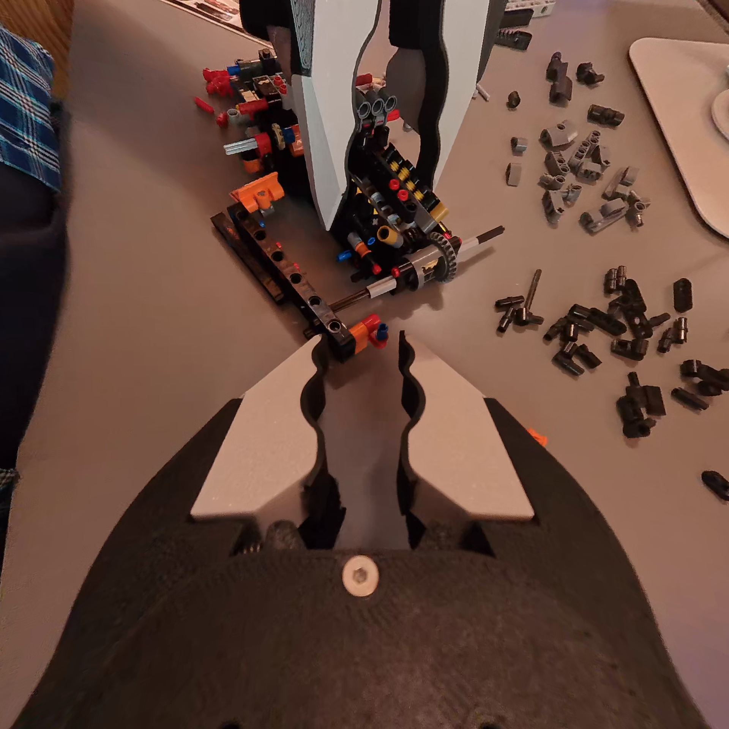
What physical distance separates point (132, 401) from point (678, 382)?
0.963ft

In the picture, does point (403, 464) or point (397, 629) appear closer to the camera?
point (397, 629)

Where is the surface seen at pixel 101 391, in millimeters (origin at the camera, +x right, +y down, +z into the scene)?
(-130, 13, 151)

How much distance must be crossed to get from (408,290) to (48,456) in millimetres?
195

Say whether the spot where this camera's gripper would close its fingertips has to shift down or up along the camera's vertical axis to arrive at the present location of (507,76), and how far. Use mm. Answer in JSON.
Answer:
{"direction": "up", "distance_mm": 223}

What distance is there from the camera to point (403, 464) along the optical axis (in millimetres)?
82

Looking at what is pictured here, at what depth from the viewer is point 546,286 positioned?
7.44 inches

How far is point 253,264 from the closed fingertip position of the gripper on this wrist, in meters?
0.078

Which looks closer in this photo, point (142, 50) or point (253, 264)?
point (253, 264)

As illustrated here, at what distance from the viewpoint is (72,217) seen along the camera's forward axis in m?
0.182

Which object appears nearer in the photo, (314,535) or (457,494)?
(457,494)

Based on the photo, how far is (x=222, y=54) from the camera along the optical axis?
0.238m

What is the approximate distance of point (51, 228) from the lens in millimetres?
168

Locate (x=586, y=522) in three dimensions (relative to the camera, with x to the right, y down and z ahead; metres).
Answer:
(0.044, 0.032, 0.061)

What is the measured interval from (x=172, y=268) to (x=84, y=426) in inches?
3.66

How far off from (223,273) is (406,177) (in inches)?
4.60

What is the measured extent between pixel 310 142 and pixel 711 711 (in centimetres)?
29.3

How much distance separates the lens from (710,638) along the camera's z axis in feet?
0.440

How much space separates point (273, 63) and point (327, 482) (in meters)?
0.272

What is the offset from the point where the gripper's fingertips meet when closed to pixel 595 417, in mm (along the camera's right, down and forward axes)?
(123, 43, 11)

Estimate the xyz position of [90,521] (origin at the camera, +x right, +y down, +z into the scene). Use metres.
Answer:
(-0.119, 0.068, 0.133)

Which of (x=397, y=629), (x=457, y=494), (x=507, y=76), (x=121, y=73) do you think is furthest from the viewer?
(x=507, y=76)

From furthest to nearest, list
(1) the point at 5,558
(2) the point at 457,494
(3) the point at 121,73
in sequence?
(3) the point at 121,73
(1) the point at 5,558
(2) the point at 457,494

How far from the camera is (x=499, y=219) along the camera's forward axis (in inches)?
8.03

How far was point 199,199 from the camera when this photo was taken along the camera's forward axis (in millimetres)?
193

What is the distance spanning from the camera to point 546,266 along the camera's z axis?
194 millimetres

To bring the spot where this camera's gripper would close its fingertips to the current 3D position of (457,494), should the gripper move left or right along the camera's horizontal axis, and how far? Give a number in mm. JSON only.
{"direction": "right", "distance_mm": 20}
